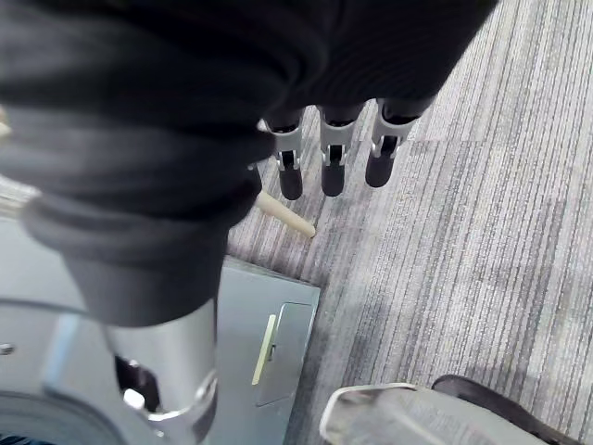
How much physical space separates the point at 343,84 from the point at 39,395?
27.3 cm

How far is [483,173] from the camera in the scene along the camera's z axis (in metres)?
0.461

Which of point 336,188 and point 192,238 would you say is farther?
point 336,188

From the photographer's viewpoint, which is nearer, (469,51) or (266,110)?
(266,110)

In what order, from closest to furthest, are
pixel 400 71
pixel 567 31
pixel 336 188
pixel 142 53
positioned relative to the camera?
pixel 142 53
pixel 400 71
pixel 336 188
pixel 567 31

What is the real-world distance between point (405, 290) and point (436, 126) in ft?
0.983

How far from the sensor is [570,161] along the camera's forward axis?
0.410 metres

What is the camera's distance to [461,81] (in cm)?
52.7

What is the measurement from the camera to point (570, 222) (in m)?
0.390

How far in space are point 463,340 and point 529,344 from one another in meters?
0.073

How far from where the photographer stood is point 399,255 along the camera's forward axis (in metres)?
0.489

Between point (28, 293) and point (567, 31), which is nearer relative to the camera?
point (28, 293)

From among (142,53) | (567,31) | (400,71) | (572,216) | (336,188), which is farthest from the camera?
(567,31)

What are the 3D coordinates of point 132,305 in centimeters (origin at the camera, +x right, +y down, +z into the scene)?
(-3.2, 1.5, 6.2)

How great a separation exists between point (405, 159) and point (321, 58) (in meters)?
0.532

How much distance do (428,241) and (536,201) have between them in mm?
149

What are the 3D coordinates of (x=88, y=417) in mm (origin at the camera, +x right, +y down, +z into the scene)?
(-154, 143, 232)

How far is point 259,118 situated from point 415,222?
1.606 ft

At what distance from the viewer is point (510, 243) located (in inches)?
16.40

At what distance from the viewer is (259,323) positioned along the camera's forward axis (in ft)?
1.254

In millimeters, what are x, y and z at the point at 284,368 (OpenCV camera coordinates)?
(4, 199, 443)

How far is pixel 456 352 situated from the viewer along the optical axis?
0.412m

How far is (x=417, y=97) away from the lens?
0.091 metres
